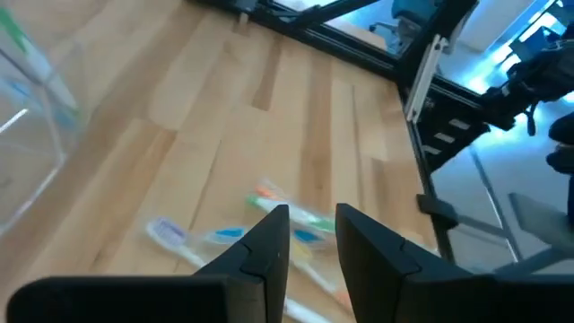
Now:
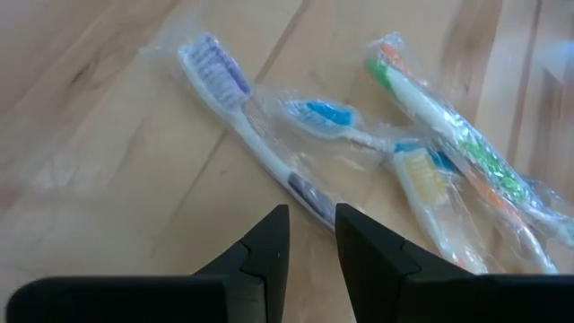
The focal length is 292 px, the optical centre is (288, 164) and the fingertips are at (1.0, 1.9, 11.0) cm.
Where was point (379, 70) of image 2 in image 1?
[253, 201]
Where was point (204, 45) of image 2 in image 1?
[158, 222]
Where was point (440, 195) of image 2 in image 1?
[307, 254]
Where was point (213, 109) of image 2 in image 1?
[169, 249]
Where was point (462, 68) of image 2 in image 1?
[315, 176]
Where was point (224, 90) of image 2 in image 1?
[172, 239]
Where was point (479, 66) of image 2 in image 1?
[326, 172]
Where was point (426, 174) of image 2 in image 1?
[298, 247]
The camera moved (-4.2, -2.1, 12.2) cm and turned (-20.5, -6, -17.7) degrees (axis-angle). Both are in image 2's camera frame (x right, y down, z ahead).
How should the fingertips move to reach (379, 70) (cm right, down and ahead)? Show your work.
Same point in image 1: (253, 201)
Lens distortion: small
Without the rotation = (253, 201) rotated by (20.5, 6, 17.7) degrees = (290, 89)
Disparity in x = 290 − 379 = -89 px
Pixels from centre = 290 − 288 = 2 px
Depth = (focal length × move right − pixels from centre × move ahead) / disparity = (292 × (-4.2) − 2 × 12.2) / (-89) = (-1226.4 − 24.4) / (-89) = -1250.8 / (-89) = 14.1 cm
Right of the camera = (x − centre x) × depth / focal length = (379 − 288) × 14.1 / 292 = 4.4 cm
Down from the camera = (y − centre y) × depth / focal length = (70 − 164) × 14.1 / 292 = -4.5 cm
From the fingertips = (right, down, depth) − fingertips = (4.4, -4.5, 14.1) − (1.0, 1.9, 11.0) = (3.4, -6.4, 3.1) cm
Between the fingers? no
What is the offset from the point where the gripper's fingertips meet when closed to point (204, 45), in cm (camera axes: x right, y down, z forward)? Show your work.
Same point in image 1: (158, 222)
Lens distortion: small
Without the rotation = (158, 222) rotated by (20.5, 6, 17.7) degrees = (196, 81)
Disparity in y = 81 − 45 = 36 px
Pixels from centre = 81 − 164 = -83 px
Depth = (focal length × move down − pixels from centre × move ahead) / disparity = (292 × (-2.1) − (-83) × 12.2) / 36 = (-613.2 − (-1012.6)) / 36 = 399.4 / 36 = 11.1 cm
Right of the camera = (x − centre x) × depth / focal length = (204 − 288) × 11.1 / 292 = -3.2 cm
Down from the camera = (y − centre y) × depth / focal length = (45 − 164) × 11.1 / 292 = -4.5 cm
From the fingertips = (right, down, depth) − fingertips = (-3.2, -4.5, 11.1) − (1.0, 1.9, 11.0) = (-4.2, -6.4, 0.1) cm
Between the fingers? no
